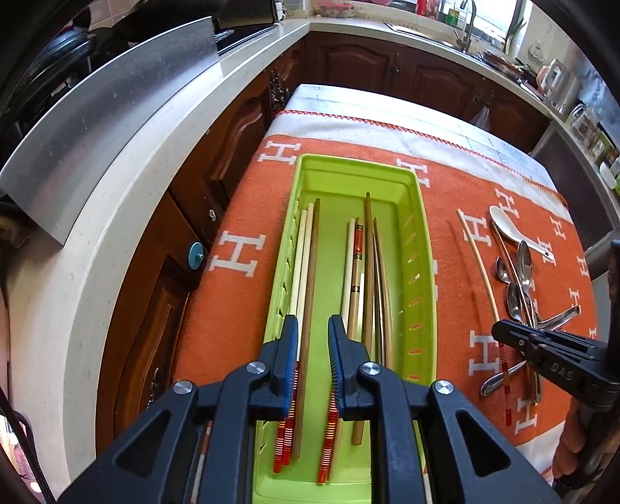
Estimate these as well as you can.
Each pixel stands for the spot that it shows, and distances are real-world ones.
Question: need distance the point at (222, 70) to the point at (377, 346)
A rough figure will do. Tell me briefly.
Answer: Straight line: 38 centimetres.

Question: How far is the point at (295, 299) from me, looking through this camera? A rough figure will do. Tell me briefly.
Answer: Around 20 centimetres.

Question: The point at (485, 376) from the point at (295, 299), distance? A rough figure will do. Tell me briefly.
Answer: Somewhere around 21 centimetres.

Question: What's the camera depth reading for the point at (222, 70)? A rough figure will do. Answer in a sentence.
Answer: The depth is 23 centimetres.

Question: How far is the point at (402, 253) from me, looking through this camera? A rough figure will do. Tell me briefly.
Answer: 22 centimetres, roughly.

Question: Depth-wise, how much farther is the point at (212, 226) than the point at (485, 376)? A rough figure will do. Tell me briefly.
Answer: Approximately 16 centimetres.

